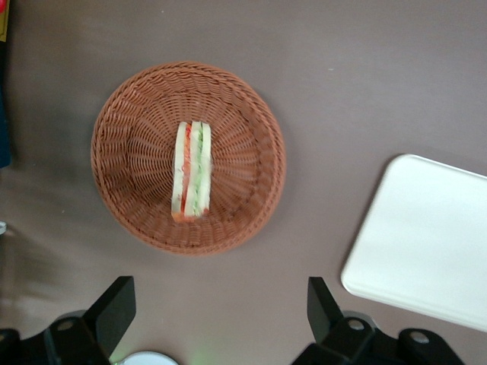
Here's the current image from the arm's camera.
On which side should I place a label so it stays clear of the round brown wicker basket seen at 130,122, left or right?
Answer: right
Would at least one of these be false in the camera view: 'the sandwich is right of the gripper', 'the gripper is left of the sandwich'?
Answer: yes
